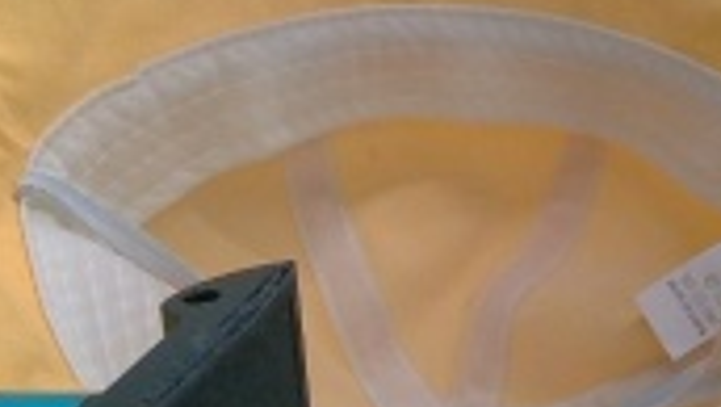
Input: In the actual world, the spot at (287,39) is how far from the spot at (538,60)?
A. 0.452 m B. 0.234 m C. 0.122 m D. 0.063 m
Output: D
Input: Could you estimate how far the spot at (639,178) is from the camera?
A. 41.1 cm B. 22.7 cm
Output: B
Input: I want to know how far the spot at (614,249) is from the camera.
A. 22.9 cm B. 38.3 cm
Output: A
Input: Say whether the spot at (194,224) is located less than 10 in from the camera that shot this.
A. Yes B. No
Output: A
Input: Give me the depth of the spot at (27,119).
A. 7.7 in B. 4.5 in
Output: A
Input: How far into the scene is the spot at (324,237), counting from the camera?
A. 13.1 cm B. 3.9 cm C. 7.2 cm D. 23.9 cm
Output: D
